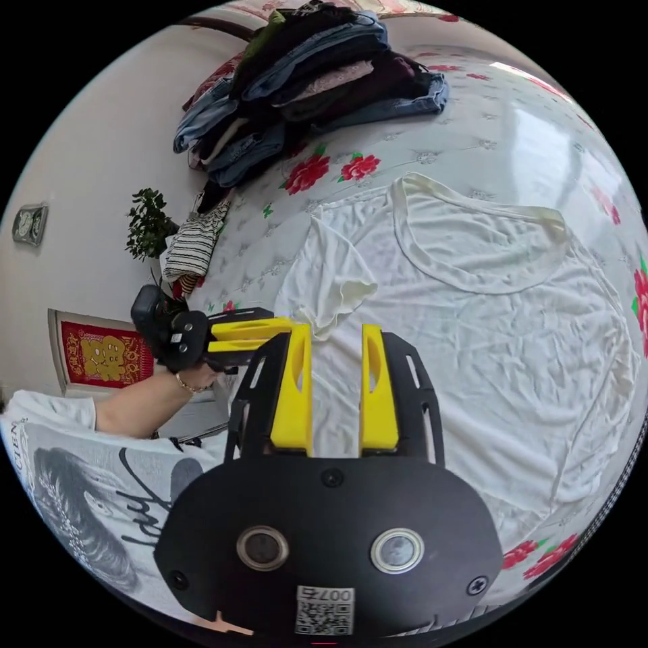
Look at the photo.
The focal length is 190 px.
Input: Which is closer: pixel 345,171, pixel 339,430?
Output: pixel 339,430
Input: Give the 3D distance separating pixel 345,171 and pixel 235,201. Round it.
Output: 46 cm
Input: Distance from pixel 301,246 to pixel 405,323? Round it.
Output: 20 cm
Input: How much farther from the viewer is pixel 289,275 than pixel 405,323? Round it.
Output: 10 cm
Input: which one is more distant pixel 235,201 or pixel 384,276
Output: pixel 235,201
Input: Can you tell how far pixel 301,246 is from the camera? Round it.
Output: 28 cm
